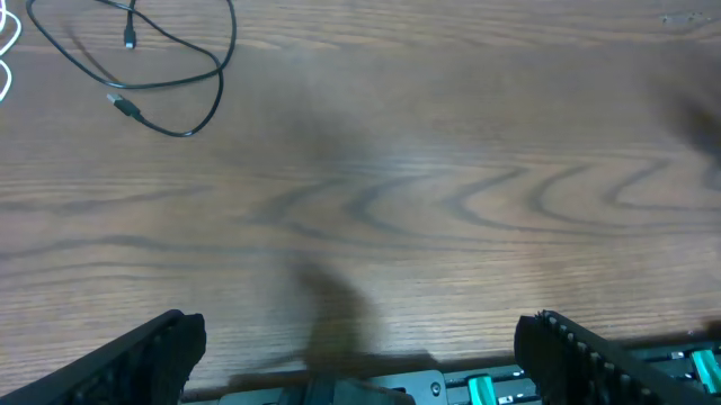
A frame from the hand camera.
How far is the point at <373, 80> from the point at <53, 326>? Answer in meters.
0.42
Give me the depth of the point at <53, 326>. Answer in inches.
14
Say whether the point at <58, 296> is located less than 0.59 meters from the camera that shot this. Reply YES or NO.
YES
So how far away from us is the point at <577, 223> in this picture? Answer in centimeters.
42
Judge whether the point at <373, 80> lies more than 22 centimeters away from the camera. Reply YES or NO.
YES
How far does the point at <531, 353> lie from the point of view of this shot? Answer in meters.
0.10
